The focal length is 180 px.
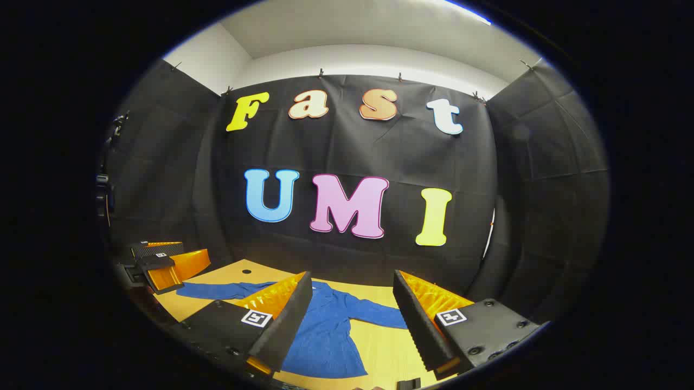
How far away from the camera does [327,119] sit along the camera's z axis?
82.3cm

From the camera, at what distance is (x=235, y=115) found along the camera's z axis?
878 millimetres

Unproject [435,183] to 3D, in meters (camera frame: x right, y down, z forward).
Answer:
(0.414, -0.087, 0.761)

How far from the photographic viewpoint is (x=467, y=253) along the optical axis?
2.390 feet

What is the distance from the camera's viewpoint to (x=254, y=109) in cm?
86.2

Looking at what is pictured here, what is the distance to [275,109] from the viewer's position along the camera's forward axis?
0.847 metres

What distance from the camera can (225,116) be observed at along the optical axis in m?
0.881

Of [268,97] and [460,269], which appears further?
[268,97]

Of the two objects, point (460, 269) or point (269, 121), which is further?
point (269, 121)

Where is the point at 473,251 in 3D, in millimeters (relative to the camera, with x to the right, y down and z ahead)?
(669, 321, 724)

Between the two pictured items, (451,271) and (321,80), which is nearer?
(451,271)

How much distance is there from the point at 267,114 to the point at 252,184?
1.626 feet

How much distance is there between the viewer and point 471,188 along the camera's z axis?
2.419ft

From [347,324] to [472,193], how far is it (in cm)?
88.0

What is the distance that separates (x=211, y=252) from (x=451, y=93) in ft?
6.338

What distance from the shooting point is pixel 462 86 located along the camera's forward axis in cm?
74.2

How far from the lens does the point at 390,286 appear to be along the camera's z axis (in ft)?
2.622

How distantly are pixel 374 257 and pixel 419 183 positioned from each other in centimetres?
45.4

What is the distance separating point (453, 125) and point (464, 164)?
10.23 inches

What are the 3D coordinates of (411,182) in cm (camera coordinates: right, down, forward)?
(29.2, -8.7, 77.0)

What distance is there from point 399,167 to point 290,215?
0.597 meters
